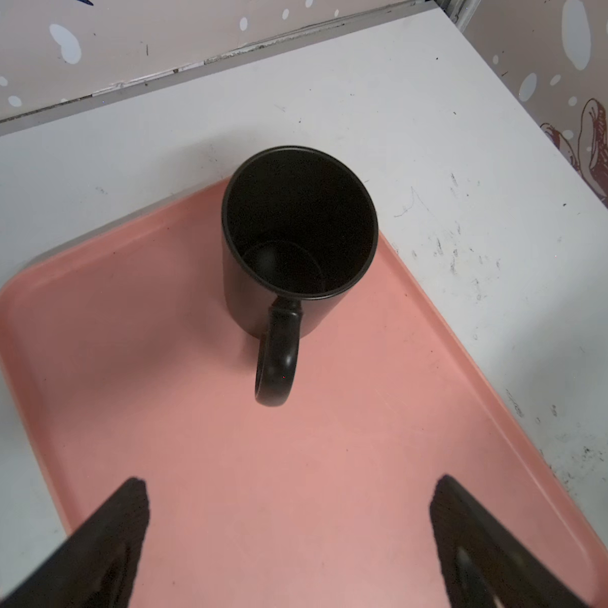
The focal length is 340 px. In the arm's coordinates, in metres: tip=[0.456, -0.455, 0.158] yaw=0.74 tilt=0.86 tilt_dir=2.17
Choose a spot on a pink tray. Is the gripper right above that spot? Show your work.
Pink tray: at (224, 447)
Where the gripper would land: (250, 465)
Offset right in the picture ≈ -0.017 m
Offset up in the picture ≈ 0.011 m
Picture right, in the arm's axes = (cos(yaw), sin(yaw)) = (cos(0.74), sin(0.74)) = (0.738, 0.674)
Picture up, in the arm's axes = (-sin(yaw), cos(yaw)) = (-0.674, 0.738)
Move = offset right * picture right + offset up * picture up = -0.017 * (0.738, 0.674) + 0.011 * (-0.674, 0.738) = (-0.020, -0.003) m
New position = tip + move = (0.456, -0.455) + (-0.020, -0.003) = (0.436, -0.458) m
Distance to move = sqrt((-0.020)^2 + (-0.003)^2) = 0.02022 m
Lined up (within 0.02 m)? 0.02022 >= 0.02, so no
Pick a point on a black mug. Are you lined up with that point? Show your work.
Black mug: at (298, 236)
Where the gripper would land: (250, 465)
Offset right in the picture ≈ 0.028 m
Offset up in the picture ≈ 0.144 m
Picture right, in the arm's axes = (cos(yaw), sin(yaw)) = (cos(0.74), sin(0.74)) = (0.738, 0.674)
Picture up, in the arm's axes = (-sin(yaw), cos(yaw)) = (-0.674, 0.738)
Move = offset right * picture right + offset up * picture up = 0.028 * (0.738, 0.674) + 0.144 * (-0.674, 0.738) = (-0.076, 0.125) m
New position = tip + move = (0.456, -0.455) + (-0.076, 0.125) = (0.380, -0.330) m
Distance to move = sqrt((-0.076)^2 + 0.125^2) = 0.146 m
Lined up (within 0.02 m)? 0.146 >= 0.02, so no
